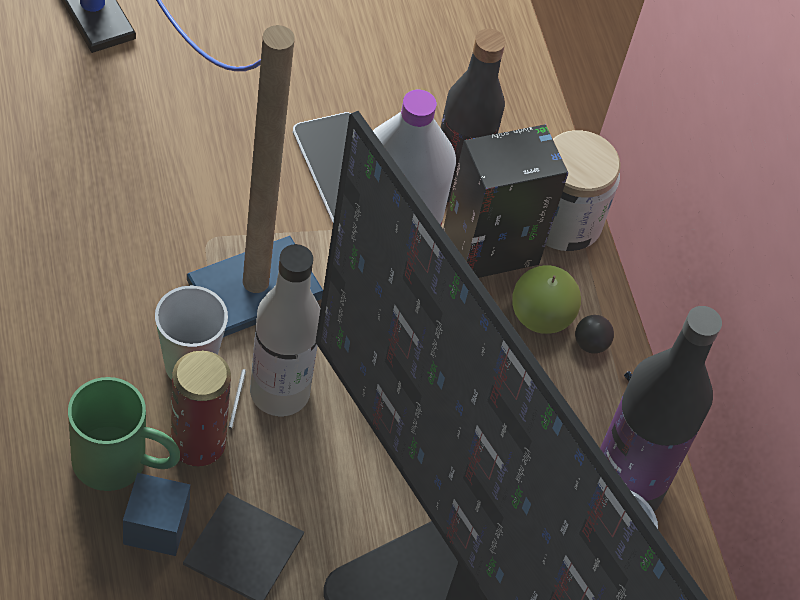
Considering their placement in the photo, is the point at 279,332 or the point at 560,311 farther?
the point at 560,311

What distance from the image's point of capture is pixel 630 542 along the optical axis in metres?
1.256

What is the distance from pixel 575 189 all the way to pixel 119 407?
0.510 meters

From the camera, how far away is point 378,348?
1537 millimetres

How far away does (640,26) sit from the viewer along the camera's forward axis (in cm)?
248.2

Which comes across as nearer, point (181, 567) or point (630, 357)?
point (181, 567)

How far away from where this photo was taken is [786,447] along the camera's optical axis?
7.153 feet

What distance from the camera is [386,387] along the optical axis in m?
1.556

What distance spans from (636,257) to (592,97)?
59.0 centimetres

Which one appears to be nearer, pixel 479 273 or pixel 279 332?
pixel 279 332

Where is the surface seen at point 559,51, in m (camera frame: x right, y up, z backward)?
(0.279, 0.435, -3.171)

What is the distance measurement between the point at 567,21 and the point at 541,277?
4.805 ft

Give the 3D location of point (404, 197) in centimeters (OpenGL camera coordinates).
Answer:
(0.3, 7.7, -136.8)

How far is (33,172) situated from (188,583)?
19.65 inches

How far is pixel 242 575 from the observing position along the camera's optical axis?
167.9 centimetres

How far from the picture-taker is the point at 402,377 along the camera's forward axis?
59.61 inches

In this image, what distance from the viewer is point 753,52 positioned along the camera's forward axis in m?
2.137
